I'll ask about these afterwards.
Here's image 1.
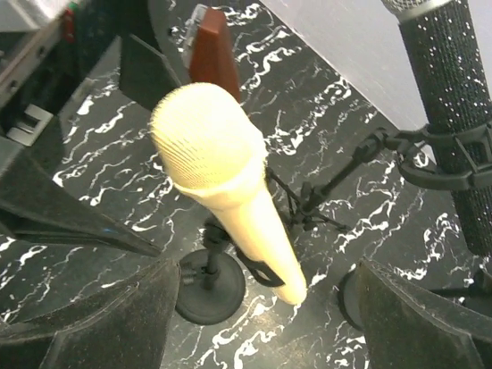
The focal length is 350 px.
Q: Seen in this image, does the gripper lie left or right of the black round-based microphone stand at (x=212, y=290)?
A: Right.
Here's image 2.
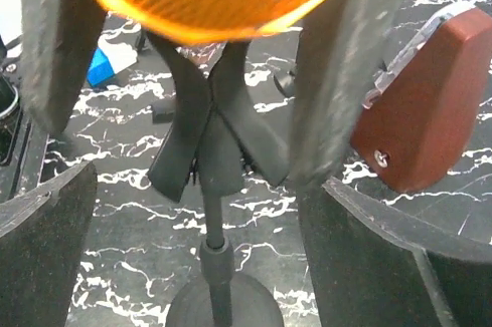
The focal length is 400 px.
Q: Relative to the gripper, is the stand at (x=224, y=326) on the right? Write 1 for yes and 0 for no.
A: 1
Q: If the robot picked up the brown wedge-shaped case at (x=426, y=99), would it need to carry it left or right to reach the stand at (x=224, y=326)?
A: Left.
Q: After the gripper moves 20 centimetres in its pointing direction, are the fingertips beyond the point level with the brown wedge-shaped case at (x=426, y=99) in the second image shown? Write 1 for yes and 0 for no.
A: 1
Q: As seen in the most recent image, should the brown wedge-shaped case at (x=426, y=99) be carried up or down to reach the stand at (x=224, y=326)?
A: Down.
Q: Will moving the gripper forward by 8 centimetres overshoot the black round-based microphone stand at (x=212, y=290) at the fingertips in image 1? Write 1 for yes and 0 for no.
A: 0
